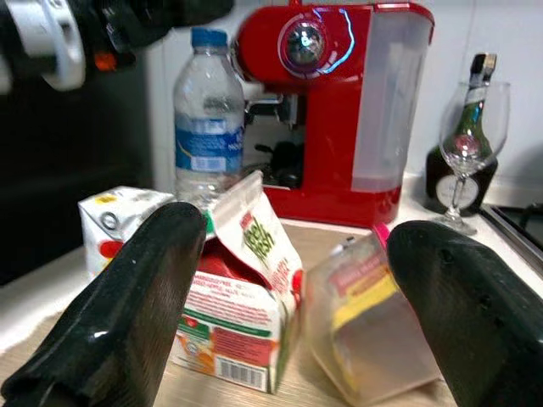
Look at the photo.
Judging by eye, the spot at pixel (470, 312) is 0.066 metres from the camera.
The scene depth at the spot at pixel (75, 73) is 0.185 metres.
Of the spot at pixel (96, 264) and the spot at pixel (429, 119), the more remote from the camera is the spot at pixel (429, 119).
Relative to the camera, the spot at pixel (233, 112) sits at a depth of 0.276 metres.
The spot at pixel (84, 223) lies at roughly 0.199 metres from the camera.
The spot at pixel (416, 34) lies at roughly 0.398 metres from the camera.
Going straight from the spot at pixel (84, 223) to the spot at pixel (416, 34) covers 0.401 metres.
Measured in 3D, the distance from the spot at pixel (75, 73) to the spot at pixel (429, 119) is 0.544 metres.
